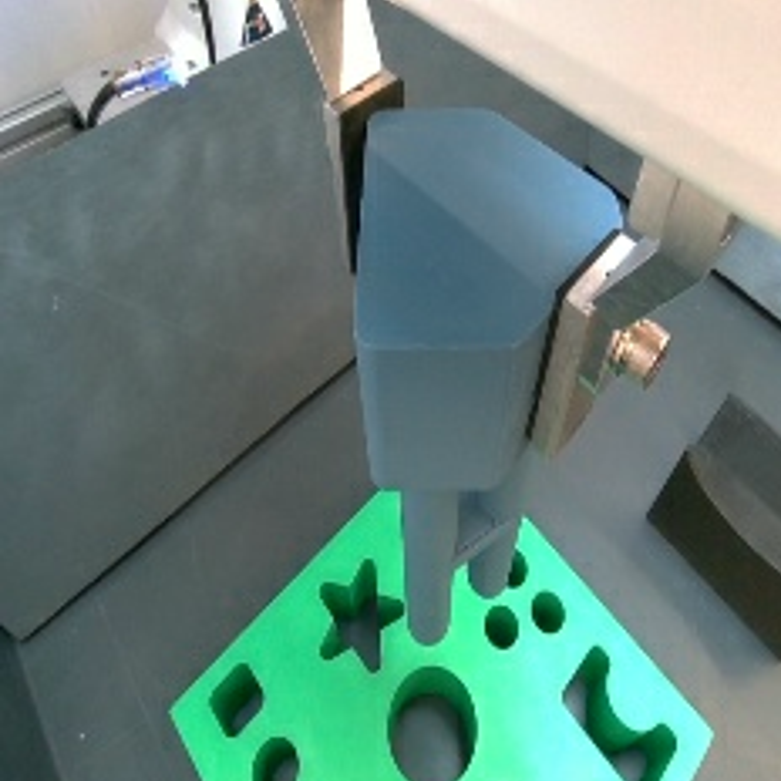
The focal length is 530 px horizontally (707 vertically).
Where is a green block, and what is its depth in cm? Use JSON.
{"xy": [550, 691], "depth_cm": 31.7}
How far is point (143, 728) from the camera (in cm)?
35.1
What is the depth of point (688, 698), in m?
0.364
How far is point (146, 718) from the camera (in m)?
0.354
